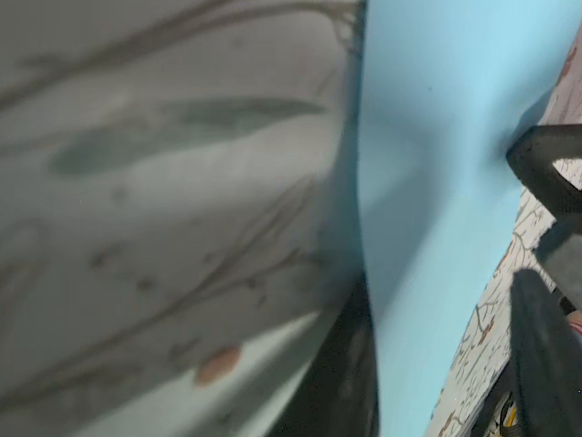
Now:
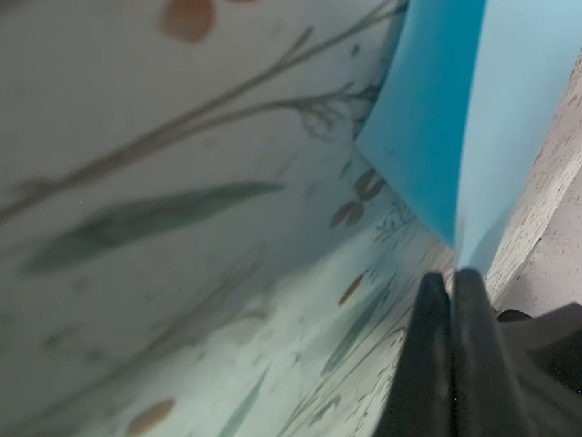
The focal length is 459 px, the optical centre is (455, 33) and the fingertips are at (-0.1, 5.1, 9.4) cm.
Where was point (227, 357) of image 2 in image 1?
[289, 305]
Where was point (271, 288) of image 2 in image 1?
[325, 232]
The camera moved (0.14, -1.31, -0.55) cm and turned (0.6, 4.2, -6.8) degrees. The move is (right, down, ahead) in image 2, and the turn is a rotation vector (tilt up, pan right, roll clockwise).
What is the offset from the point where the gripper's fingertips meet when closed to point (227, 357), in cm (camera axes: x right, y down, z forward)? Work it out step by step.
In image 1: (289, 305)
Lens distortion: small
With the camera's turn undone = (289, 305) rotated by (-0.6, -4.2, 6.8) degrees = (216, 296)
Shift in y = 296 - 357 = -61 px
Pixels from centre = 296 - 33 = 263 px
Depth = (focal length * move down - pixels from centre * move ahead) / shift = (459 * (-1.31) - 263 * (-0.55)) / (-61) = (-601.29 - (-144.65)) / (-61) = -456.64 / (-61) = 7.5 cm
Right of the camera ~ -3.7 cm
Down from the camera ~ 5.0 cm
Offset = (right, down, depth) - fingertips = (-3.7, 5.0, 7.5) - (-0.1, 5.1, 9.4) = (-3.6, -0.1, -1.9) cm
Between the fingers? maybe
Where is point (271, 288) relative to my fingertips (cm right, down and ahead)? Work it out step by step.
In image 1: (325, 232)
Lens distortion: small
With the camera's turn undone = (325, 232) rotated by (-0.6, -4.2, 6.8) degrees = (263, 224)
Shift in y = 224 - 288 = -64 px
Pixels from centre = 224 - 33 = 191 px
Depth = (focal length * move down - pixels from centre * move ahead) / shift = (459 * (-1.31) - 191 * (-0.55)) / (-64) = (-601.29 - (-105.05)) / (-64) = -496.24 / (-64) = 7.8 cm
Right of the camera ~ -3.1 cm
Down from the camera ~ 4.0 cm
Offset = (right, down, depth) - fingertips = (-3.1, 4.0, 7.8) - (-0.1, 5.1, 9.4) = (-3.0, -1.1, -1.6) cm
Between the fingers? maybe
